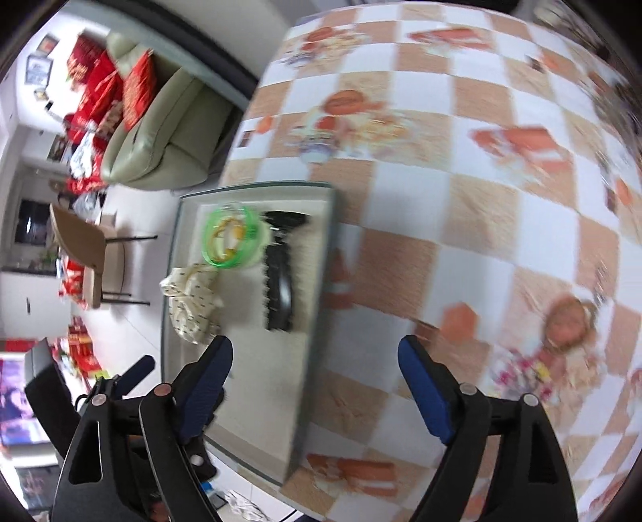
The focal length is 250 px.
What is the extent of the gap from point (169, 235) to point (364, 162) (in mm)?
1477

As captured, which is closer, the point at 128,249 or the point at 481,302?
the point at 481,302

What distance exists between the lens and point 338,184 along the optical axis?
0.730 feet

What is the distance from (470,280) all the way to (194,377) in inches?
7.51

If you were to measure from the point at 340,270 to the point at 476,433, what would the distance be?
175mm

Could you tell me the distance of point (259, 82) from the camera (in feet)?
2.598

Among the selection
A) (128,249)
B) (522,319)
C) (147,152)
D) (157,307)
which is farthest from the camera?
(128,249)

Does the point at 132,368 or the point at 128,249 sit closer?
the point at 132,368

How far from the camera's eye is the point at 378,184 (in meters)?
0.205

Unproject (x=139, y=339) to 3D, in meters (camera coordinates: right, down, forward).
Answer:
(-1.333, 0.492, 1.483)

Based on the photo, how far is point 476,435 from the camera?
0.161 ft

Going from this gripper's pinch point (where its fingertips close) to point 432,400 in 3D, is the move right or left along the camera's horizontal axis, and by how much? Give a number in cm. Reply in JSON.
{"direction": "right", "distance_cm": 4.1}

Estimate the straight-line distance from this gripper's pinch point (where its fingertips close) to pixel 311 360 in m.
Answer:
0.073

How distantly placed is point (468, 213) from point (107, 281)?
2.295 meters

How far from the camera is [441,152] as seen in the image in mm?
179

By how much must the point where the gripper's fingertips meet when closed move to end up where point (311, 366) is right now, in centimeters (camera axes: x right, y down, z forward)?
(-0.3, 4.2, 7.1)

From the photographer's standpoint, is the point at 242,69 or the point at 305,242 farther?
the point at 242,69

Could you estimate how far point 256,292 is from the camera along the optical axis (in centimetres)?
24.9

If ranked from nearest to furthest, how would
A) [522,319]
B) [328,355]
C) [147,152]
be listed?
[522,319], [328,355], [147,152]

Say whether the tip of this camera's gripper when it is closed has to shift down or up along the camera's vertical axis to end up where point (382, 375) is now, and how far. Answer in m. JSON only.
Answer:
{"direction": "down", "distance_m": 0.049}

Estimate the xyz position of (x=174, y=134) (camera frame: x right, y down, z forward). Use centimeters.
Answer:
(-52.0, -51.8, 69.8)

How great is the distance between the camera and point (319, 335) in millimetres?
218

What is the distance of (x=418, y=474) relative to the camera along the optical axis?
16.2 centimetres

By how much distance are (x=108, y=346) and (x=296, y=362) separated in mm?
2856

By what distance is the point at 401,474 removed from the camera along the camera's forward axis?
0.169m

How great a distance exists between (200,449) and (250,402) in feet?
0.441

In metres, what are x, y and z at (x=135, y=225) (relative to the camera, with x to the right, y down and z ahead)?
(-1.498, -0.407, 1.640)
